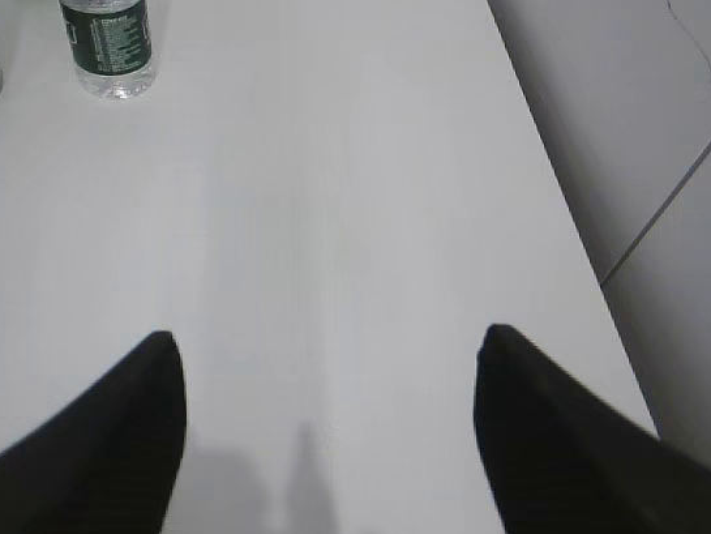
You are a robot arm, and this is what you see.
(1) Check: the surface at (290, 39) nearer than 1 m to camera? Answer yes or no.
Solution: Yes.
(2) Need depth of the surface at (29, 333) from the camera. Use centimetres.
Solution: Roughly 35.7 cm from the viewpoint.
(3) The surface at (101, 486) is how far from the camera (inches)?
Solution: It's about 3.2 in away.
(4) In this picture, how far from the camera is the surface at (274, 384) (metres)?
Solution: The surface at (274, 384) sits about 0.356 m away.
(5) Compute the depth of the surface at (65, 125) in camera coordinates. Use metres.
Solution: Maybe 0.452 m.
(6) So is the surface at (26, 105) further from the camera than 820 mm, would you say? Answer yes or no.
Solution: No.
